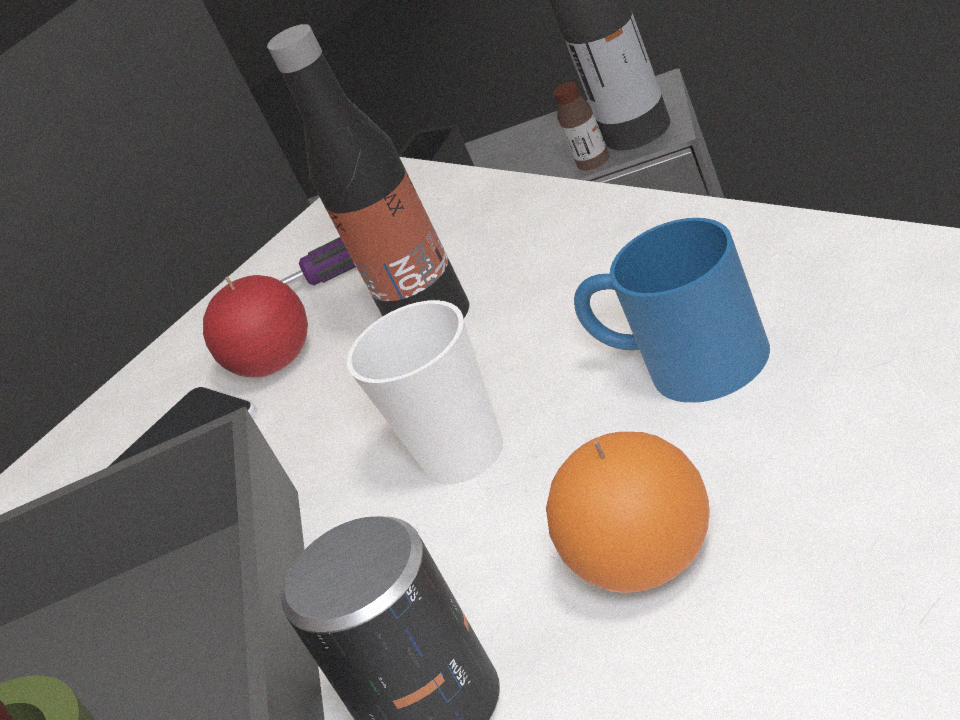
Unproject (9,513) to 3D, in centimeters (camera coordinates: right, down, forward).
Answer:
(-29.4, 9.6, 95.1)

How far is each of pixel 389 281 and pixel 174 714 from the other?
32.8cm

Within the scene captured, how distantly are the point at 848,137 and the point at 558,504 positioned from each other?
1.909 m

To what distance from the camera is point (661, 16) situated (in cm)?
317.3

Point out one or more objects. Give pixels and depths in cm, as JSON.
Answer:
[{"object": "can", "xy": [388, 626], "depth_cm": 70.4}, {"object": "mug", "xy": [687, 322], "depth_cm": 86.4}]

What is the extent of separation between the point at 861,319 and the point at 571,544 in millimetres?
254

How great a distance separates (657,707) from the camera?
2.405 feet

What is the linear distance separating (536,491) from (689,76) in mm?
2151

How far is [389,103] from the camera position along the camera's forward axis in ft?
11.014

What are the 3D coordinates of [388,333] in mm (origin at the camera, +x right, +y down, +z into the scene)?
(-56, -16, 928)

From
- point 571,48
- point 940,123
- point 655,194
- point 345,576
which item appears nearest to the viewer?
point 345,576

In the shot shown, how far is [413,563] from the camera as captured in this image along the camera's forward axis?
713 millimetres

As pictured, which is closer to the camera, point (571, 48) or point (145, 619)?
point (145, 619)

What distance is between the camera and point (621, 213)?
1.098 m

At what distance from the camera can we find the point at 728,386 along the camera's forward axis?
0.891 metres

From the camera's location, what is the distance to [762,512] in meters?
0.808

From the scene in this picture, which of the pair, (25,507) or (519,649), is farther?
(25,507)

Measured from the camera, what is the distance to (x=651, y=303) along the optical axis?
0.861 m
